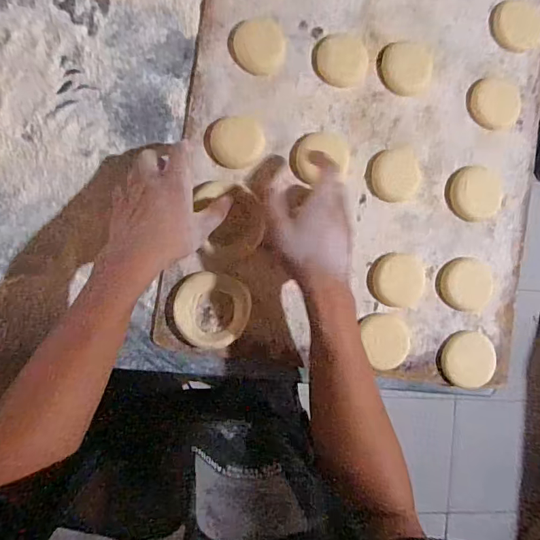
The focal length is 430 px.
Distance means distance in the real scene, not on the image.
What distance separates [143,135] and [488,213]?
0.411 meters

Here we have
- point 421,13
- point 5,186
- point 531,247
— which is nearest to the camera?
point 5,186

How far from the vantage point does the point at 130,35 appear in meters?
0.469

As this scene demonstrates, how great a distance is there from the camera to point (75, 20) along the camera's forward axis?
458 mm

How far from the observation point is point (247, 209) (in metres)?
0.467

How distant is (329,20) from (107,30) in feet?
0.805

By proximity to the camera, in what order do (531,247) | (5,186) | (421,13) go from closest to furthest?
(5,186) → (421,13) → (531,247)

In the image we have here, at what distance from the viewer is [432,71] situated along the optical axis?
0.514 metres

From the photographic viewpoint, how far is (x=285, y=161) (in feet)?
1.604

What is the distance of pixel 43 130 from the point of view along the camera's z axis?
0.452 metres

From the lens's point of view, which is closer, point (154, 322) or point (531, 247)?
point (154, 322)

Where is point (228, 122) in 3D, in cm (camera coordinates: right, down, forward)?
(-4.6, -16.3, 48.0)

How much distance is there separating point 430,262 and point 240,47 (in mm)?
327

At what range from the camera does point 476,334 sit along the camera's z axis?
51.1 centimetres

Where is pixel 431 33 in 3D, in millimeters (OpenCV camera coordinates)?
(191, -279, 513)

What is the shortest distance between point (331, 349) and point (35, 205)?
0.335 m

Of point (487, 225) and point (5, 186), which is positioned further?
point (487, 225)

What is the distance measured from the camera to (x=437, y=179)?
0.515 metres

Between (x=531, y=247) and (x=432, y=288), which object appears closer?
(x=432, y=288)

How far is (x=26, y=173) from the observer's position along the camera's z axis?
0.449 meters

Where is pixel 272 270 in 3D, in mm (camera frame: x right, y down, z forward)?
(3, 0, 482)

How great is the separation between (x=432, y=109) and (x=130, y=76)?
34.7 centimetres

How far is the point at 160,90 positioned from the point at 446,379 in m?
0.459
